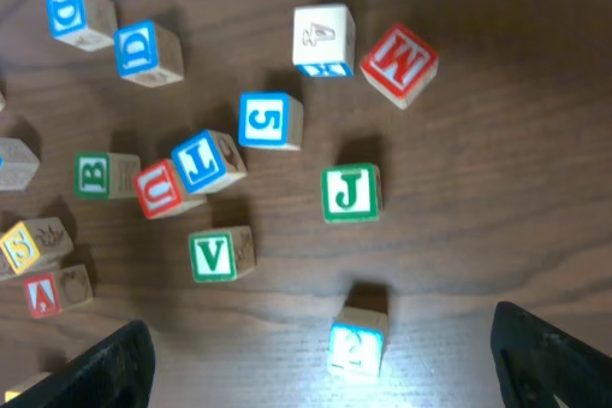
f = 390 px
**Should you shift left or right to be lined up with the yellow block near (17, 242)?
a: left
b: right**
a

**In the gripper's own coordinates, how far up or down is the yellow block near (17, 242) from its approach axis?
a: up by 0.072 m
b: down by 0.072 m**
b

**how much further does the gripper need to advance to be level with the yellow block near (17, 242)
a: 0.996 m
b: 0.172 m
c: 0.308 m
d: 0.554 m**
b

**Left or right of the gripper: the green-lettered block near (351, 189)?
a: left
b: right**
b

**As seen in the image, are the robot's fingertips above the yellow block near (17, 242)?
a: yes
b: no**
b

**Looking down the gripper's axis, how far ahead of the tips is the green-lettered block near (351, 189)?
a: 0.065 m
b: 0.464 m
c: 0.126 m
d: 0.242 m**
c

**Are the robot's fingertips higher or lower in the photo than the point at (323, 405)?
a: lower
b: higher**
b

